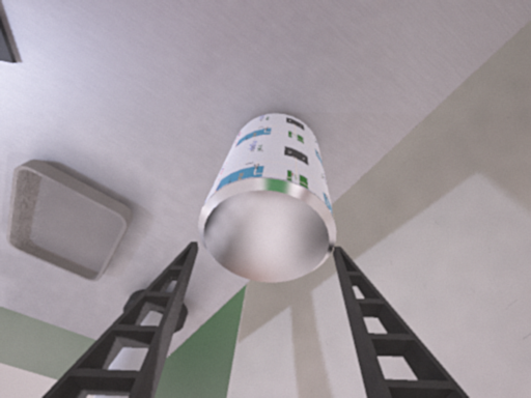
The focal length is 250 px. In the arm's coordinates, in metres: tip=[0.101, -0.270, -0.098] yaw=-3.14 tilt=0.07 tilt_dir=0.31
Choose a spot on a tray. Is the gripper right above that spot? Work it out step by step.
Tray: at (64, 221)
Spot straight below the gripper: (265, 246)
Gap right in the image ≈ -0.238 m
Gap up in the image ≈ -0.089 m (measured in the arm's xy plane; from this camera angle, the point appears above the landing spot)
Image right, in the arm's axes = (cos(yaw), sin(yaw)) = (cos(-3.14), sin(-3.14)) = (-1.000, -0.002)
Image up, in the arm's axes = (-sin(yaw), cos(yaw)) = (0.002, -1.000)
Move = gap right · image right + gap up · image up = -0.238 · (-1.000, -0.002) + (-0.089) · (0.002, -1.000) = (0.238, 0.089) m
Goal = tip + move = (0.101, -0.270) + (0.238, 0.089) = (0.339, -0.181) m
Distance to move = √(0.238² + 0.089²) = 0.254 m
Lined up (within 0.02 m)? 0.254 ≥ 0.02, so no
